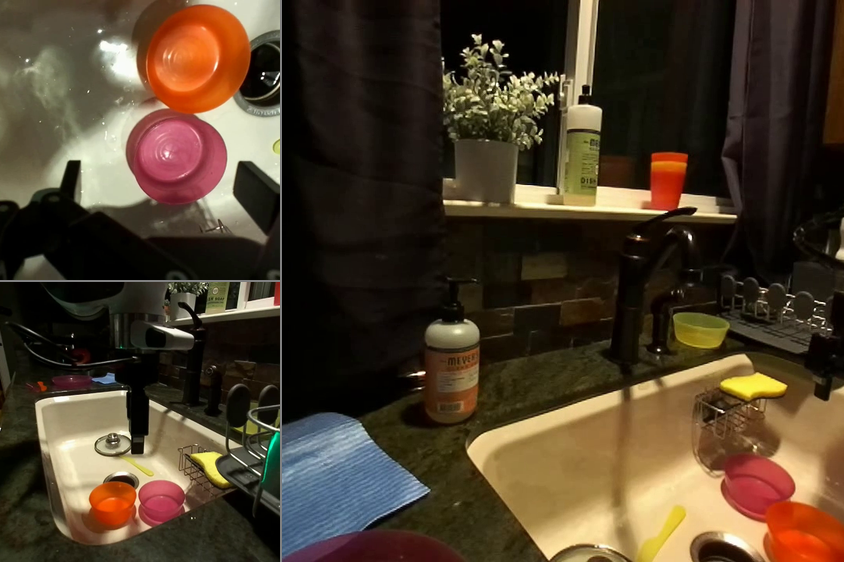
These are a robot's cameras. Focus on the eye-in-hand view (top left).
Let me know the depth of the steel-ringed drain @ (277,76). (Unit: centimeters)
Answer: 40.4 centimeters.
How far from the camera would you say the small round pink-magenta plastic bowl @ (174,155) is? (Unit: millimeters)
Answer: 394 millimeters.
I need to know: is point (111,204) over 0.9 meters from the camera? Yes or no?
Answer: No.
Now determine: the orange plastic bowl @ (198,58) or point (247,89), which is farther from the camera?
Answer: Point (247,89).
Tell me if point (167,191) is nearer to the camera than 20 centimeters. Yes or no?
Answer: No.
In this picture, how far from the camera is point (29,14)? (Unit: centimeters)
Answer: 31.9 centimeters.
